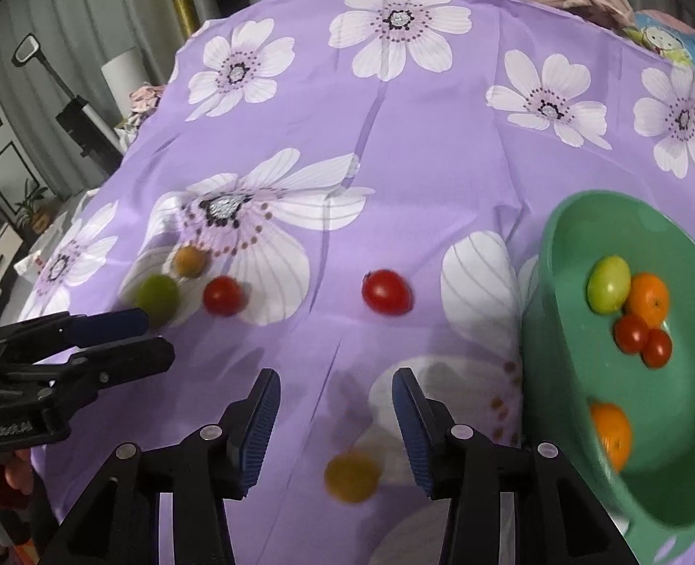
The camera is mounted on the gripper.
the spot at pixel (451,318) z distance from camera = 16.5 centimeters.
the spot at pixel (415,68) camera distance = 40.2 centimeters.
Euclidean distance the spot at pixel (451,318) to the spot at pixel (468,208) = 8.4 centimeters.
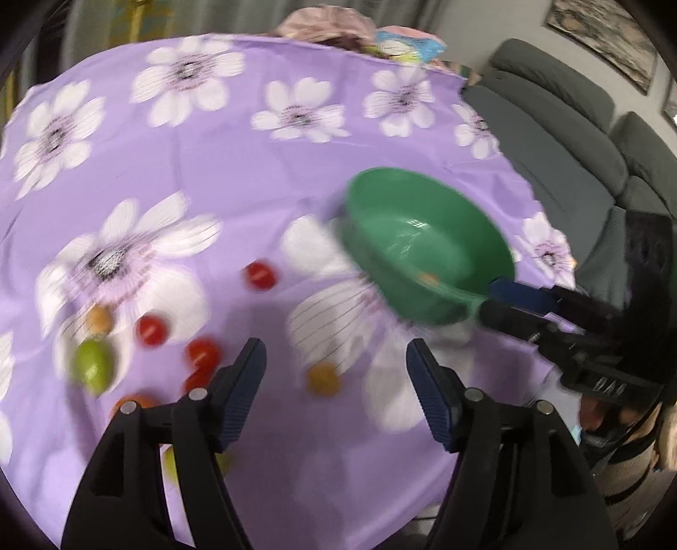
the spot at pixel (537,291) z distance from camera = 15.3 centimeters.
the spot at pixel (135,223) camera distance = 23.5 centimeters.
Euclidean distance the spot at pixel (537,291) to the spot at pixel (377,480) = 18.2 centimeters.
